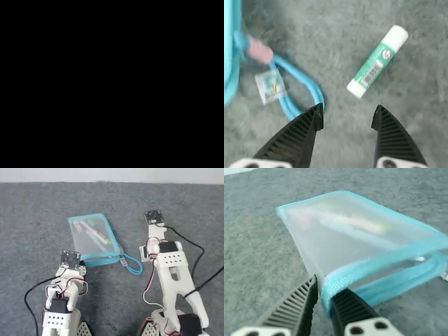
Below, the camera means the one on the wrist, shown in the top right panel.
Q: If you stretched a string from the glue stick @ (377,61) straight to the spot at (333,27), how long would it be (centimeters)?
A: Best guess: 6.2 cm.
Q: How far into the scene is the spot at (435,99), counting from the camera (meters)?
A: Estimated at 0.192 m.
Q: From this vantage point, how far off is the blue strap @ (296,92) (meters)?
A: Looks like 0.194 m.
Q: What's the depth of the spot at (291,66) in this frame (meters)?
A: Around 0.190 m.
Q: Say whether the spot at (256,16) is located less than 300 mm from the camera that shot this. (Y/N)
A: Y
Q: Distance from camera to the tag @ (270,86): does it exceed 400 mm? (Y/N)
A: N
